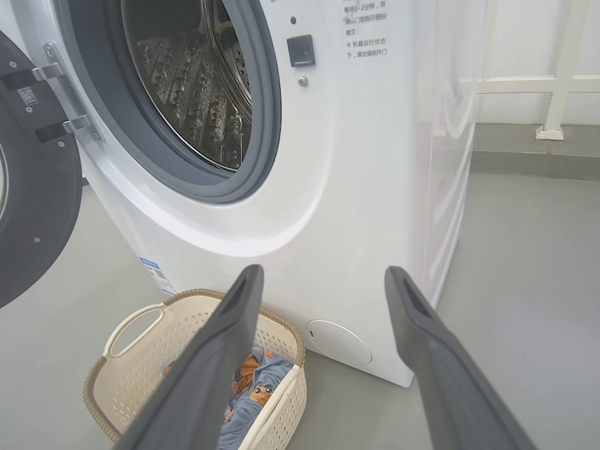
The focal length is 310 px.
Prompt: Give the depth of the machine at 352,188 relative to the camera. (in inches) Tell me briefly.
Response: The machine at 352,188 is at a depth of 11.2 inches.

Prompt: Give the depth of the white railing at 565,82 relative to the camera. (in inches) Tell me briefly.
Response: The white railing at 565,82 is at a depth of 32.7 inches.

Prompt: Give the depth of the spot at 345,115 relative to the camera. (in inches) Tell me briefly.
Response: The spot at 345,115 is at a depth of 9.9 inches.

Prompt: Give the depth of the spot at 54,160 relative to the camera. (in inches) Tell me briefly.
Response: The spot at 54,160 is at a depth of 18.5 inches.

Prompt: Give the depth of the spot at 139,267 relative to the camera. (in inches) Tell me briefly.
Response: The spot at 139,267 is at a depth of 35.5 inches.

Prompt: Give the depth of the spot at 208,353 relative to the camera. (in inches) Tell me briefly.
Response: The spot at 208,353 is at a depth of 2.8 inches.

